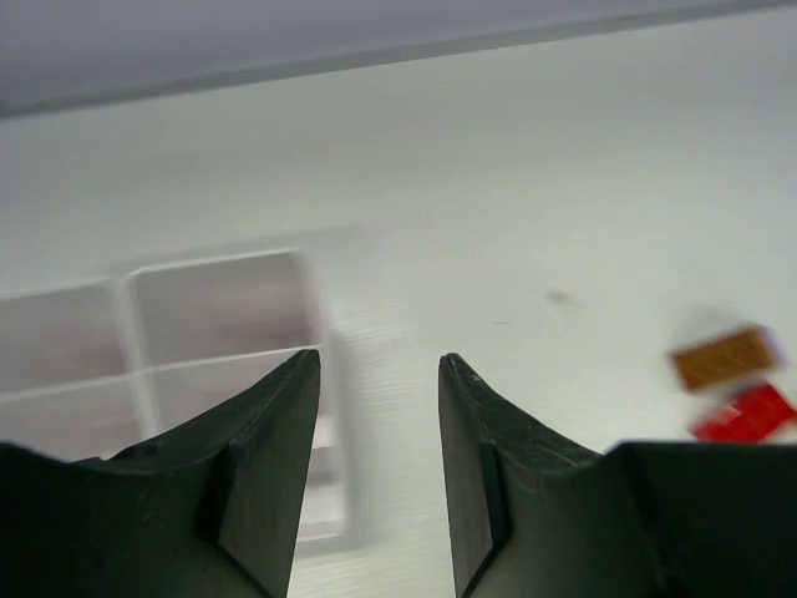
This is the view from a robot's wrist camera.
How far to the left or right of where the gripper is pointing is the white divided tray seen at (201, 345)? 11.5 cm to the left.
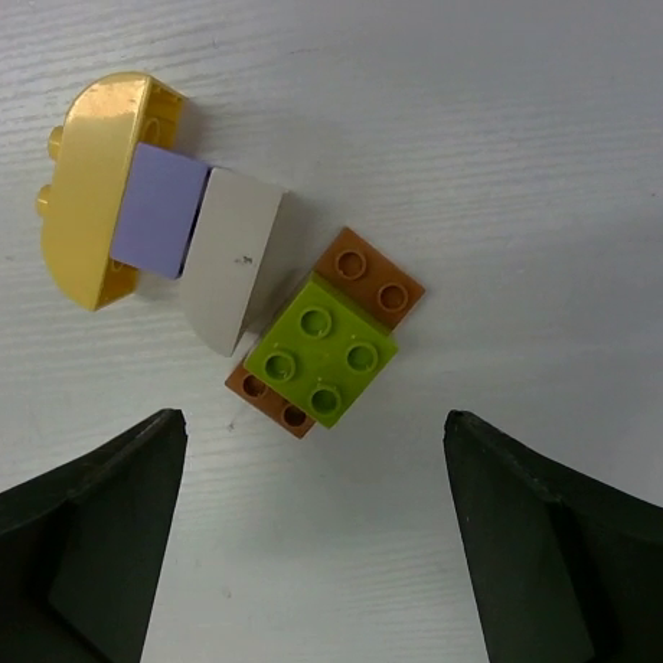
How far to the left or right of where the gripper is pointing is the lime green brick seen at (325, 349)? 0.3 cm to the right.
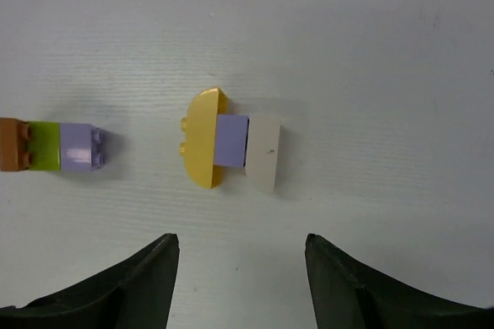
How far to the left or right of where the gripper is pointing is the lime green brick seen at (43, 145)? 12.4 cm to the left.
